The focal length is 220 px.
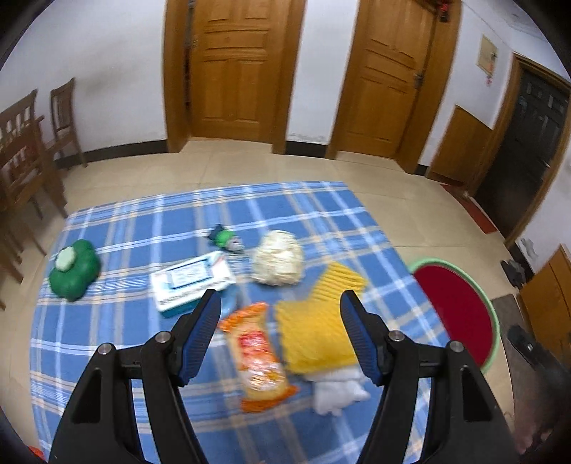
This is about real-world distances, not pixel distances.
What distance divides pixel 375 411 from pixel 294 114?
5.625 feet

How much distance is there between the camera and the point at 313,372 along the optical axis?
15.5 centimetres

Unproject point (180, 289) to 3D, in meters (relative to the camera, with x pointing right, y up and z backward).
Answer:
(-0.107, -0.055, -0.207)

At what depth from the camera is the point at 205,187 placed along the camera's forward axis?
4.230ft

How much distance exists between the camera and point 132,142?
4.724ft

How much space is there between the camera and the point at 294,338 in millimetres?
164

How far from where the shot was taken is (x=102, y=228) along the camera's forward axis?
268 millimetres

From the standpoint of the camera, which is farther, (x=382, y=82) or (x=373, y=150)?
(x=373, y=150)

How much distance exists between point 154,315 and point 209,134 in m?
1.969

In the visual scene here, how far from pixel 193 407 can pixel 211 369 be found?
0.044m

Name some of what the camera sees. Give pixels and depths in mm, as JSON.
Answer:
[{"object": "orange crinkled snack wrapper", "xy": [259, 353], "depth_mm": 172}, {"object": "table", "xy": [125, 243], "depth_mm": 258}]

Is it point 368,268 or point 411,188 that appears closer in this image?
point 368,268

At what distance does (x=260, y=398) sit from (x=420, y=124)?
7.549 ft

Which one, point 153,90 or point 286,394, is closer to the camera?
point 286,394

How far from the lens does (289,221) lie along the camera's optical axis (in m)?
0.324

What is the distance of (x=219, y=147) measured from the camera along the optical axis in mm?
1694

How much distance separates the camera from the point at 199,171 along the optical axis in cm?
142.0

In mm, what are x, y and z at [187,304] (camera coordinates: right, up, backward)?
(-98, -70, -202)
